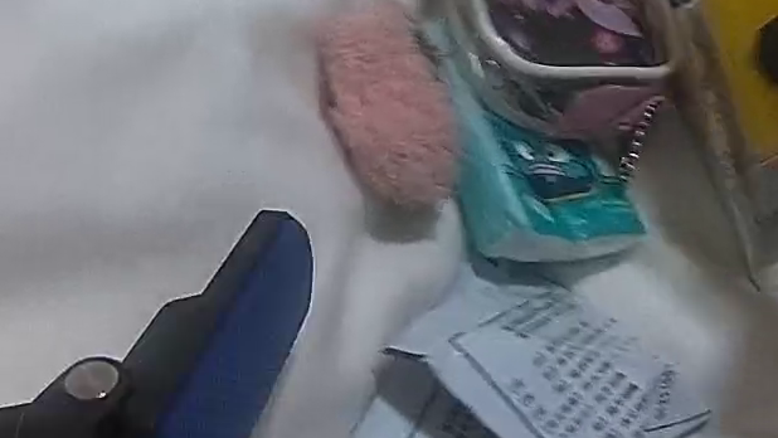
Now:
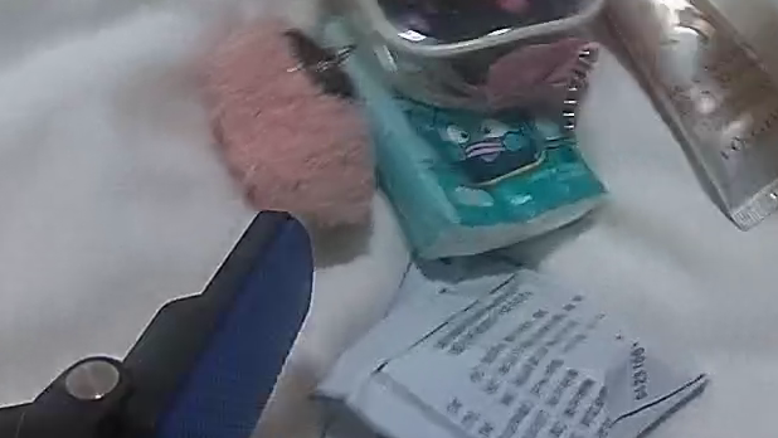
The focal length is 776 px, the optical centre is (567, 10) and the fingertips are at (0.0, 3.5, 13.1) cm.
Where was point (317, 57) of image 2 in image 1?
[428, 48]
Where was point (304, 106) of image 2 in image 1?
[418, 86]
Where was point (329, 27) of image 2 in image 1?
[428, 27]
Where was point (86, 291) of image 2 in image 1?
[194, 206]
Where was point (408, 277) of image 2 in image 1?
[462, 270]
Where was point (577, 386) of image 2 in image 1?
[623, 388]
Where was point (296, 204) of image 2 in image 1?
[393, 176]
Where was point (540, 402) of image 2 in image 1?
[589, 396]
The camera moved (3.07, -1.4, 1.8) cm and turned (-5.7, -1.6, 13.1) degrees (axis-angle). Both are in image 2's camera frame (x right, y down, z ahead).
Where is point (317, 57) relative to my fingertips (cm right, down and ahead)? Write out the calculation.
Match in image 1: (428, 48)
Lens distortion: small
Without the rotation = (428, 48) rotated by (5.7, 1.6, -13.1) degrees = (454, -1)
Shift in x = 454 − 317 = 137 px
Pixels from centre = 454 − 567 = -113 px
Depth = (focal length × move right − pixels from centre × move ahead) / shift = (776 × 3.07 − (-113) × 1.8) / 137 = (2382.32 − (-203.4)) / 137 = 2585.72 / 137 = 18.9 cm
Right of the camera ≈ -6.3 cm
Down from the camera ≈ 1.2 cm
From the fingertips = (right, down, depth) − fingertips = (-6.3, 1.2, 18.9) − (0.0, 3.5, 13.1) = (-6.3, -2.3, 5.8) cm
Is that point where the fingertips would close? no
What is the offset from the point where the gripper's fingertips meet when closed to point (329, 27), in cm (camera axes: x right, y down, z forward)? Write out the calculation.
Match in image 1: (428, 27)
Lens distortion: small
Without the rotation = (428, 27) rotated by (5.7, 1.6, -13.1) degrees = (449, -21)
Shift in x = 449 − 329 = 120 px
Pixels from centre = 449 − 567 = -118 px
Depth = (focal length × move right − pixels from centre × move ahead) / shift = (776 × 3.07 − (-118) × 1.8) / 120 = (2382.32 − (-212.4)) / 120 = 2594.72 / 120 = 21.6 cm
Right of the camera ≈ -6.9 cm
Down from the camera ≈ 0.5 cm
From the fingertips = (right, down, depth) − fingertips = (-6.9, 0.5, 21.6) − (0.0, 3.5, 13.1) = (-6.9, -3.0, 8.5) cm
Is that point where the fingertips would close? no
